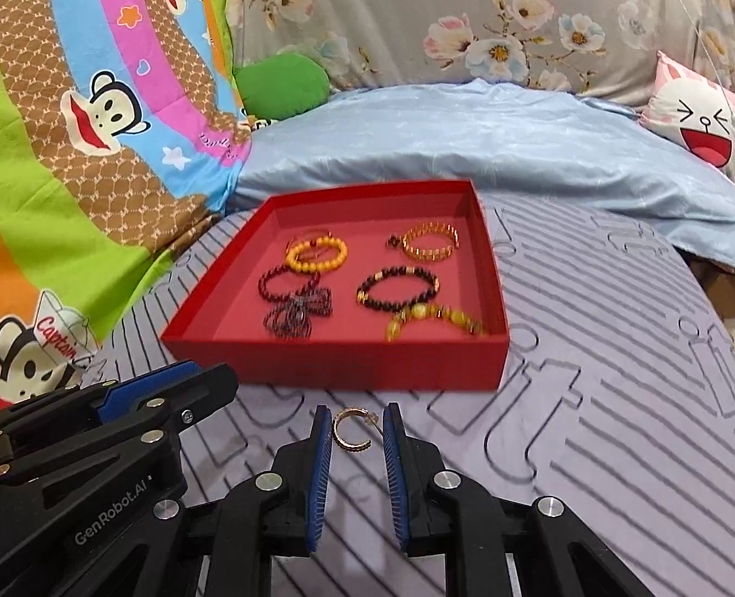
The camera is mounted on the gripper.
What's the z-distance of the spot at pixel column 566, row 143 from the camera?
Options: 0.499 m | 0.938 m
0.499 m
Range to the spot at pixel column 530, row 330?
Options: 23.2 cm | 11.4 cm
23.2 cm
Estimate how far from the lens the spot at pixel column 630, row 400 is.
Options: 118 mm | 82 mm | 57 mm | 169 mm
169 mm
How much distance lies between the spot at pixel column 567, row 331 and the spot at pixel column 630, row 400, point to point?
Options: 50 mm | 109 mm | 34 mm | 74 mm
74 mm
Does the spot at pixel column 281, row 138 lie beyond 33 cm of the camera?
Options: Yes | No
Yes
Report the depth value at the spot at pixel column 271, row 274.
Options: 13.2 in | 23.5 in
13.2 in
